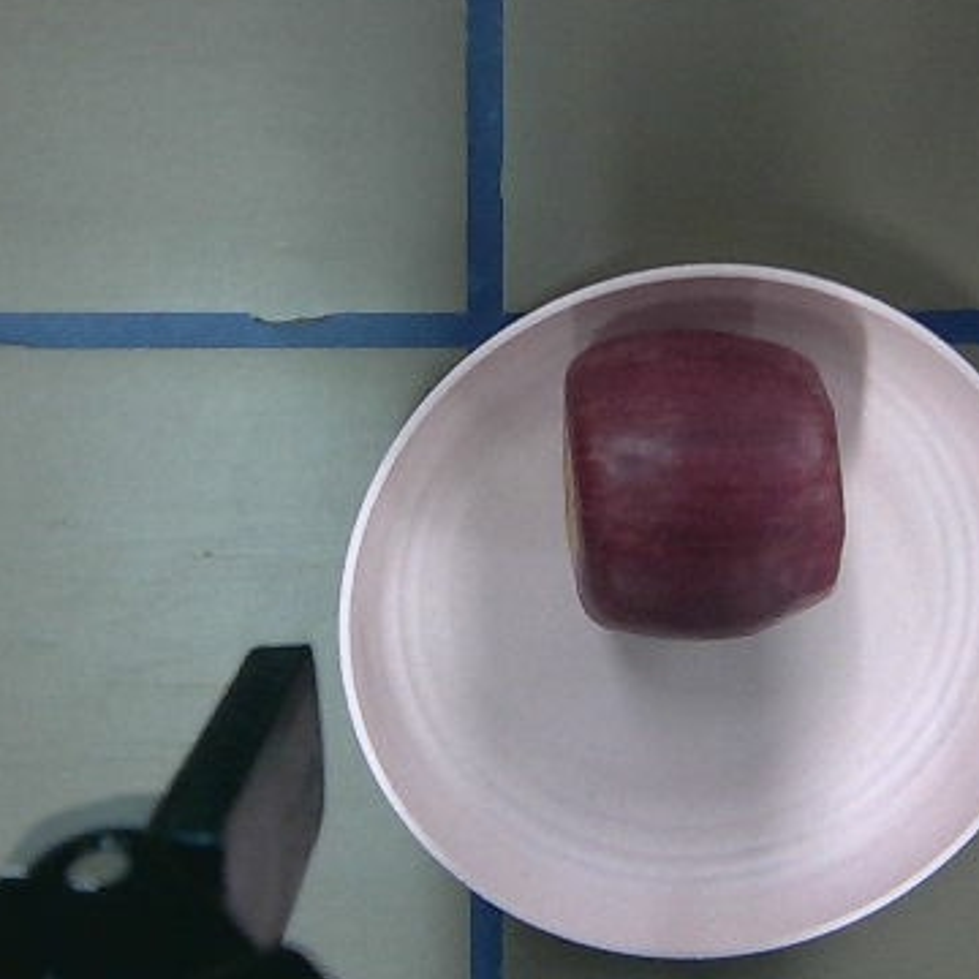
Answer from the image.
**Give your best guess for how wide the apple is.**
In reality, the apple is 63 mm wide.

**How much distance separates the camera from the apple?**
Along the camera's viewing axis, the apple is 291 mm out.

